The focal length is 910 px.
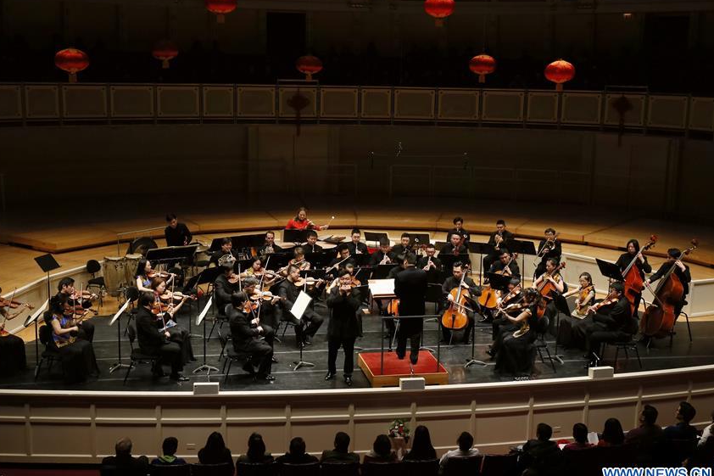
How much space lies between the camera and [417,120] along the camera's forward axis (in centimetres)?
2219

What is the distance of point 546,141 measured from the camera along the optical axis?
78.1 ft

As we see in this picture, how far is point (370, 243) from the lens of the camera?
1861 cm

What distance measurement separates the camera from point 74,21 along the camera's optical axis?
22.6 metres

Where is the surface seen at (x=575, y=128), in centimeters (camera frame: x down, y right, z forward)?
(-260, 518, 2163)

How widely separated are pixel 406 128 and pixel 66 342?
1403cm

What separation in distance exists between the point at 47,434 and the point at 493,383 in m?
5.23

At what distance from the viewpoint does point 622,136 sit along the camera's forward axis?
70.2 ft

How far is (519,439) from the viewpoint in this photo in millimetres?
10798

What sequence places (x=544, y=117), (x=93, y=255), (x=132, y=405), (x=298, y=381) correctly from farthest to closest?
(x=544, y=117)
(x=93, y=255)
(x=298, y=381)
(x=132, y=405)

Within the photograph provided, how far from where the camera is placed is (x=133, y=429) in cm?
1022

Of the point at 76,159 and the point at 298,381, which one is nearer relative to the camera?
the point at 298,381

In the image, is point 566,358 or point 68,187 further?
point 68,187

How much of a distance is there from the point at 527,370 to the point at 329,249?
4.40 metres

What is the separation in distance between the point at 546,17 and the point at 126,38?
10.9 m

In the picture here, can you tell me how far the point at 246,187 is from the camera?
78.2 ft

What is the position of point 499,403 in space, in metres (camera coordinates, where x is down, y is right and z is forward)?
(1.94, 1.67, 10.67)

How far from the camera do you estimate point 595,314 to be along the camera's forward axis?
13.1 m

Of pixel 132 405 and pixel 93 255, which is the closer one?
pixel 132 405

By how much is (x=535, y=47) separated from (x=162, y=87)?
9896 millimetres

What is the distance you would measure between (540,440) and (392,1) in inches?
610

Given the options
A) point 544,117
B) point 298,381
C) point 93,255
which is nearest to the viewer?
point 298,381

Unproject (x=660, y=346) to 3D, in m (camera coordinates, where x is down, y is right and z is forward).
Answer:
(1.65, 4.61, 13.85)
